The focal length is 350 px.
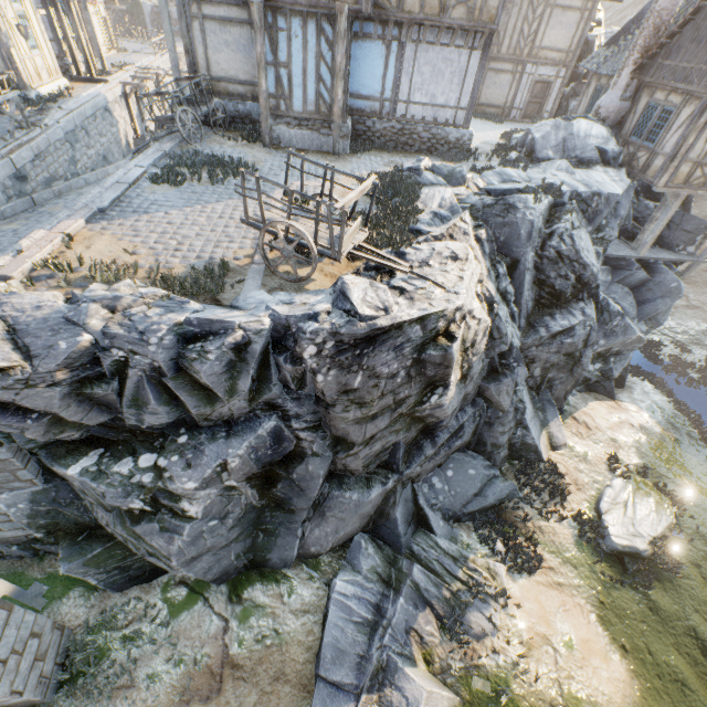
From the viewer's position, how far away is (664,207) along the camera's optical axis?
51.0ft

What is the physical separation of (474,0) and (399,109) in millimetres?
3787

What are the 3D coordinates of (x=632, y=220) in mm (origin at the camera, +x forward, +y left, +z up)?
(17812, -14055, 6708)

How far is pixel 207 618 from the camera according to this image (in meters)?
8.02

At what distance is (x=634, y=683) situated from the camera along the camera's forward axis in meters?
9.15

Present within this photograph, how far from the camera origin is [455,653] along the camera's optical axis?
8.50 metres

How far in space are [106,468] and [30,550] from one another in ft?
14.1

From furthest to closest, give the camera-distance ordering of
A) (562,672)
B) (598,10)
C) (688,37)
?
(598,10) → (688,37) → (562,672)

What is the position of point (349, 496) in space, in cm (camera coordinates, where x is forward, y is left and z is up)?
(815, 9, -330)

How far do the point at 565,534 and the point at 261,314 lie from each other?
39.6 feet

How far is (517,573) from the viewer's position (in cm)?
1014

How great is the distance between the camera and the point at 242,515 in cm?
744

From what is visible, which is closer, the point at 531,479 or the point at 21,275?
the point at 21,275

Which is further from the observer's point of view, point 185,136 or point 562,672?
point 185,136

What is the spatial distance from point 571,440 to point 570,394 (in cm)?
272

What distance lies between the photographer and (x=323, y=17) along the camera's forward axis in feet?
36.8

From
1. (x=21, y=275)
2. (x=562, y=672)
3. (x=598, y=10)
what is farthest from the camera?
(x=598, y=10)

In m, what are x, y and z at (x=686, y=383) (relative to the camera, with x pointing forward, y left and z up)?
(20.38, -19.20, -1.75)

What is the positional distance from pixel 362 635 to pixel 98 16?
42.0 metres

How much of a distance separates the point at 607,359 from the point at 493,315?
472 inches

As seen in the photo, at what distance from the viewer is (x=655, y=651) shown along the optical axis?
9.77 meters

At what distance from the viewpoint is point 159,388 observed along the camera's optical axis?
19.2 ft

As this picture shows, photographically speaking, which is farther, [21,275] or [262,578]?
[262,578]
